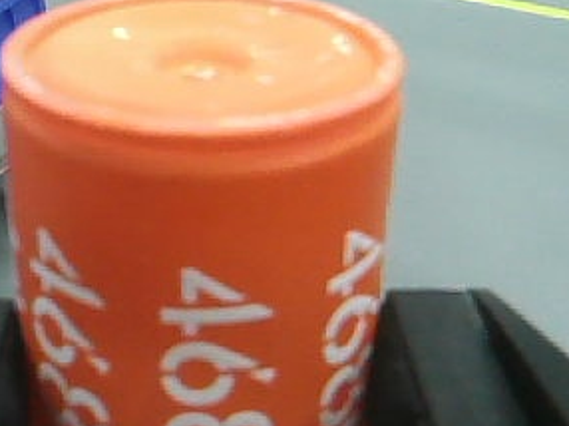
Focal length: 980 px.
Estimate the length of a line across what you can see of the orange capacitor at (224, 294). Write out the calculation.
Physical size ≈ 4.0 cm
Edges: (16, 294), (382, 294)
Size in the image = 382 - 16 = 366 px
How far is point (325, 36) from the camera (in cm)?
10.6
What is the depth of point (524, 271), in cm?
168.2
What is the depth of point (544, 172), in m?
1.956
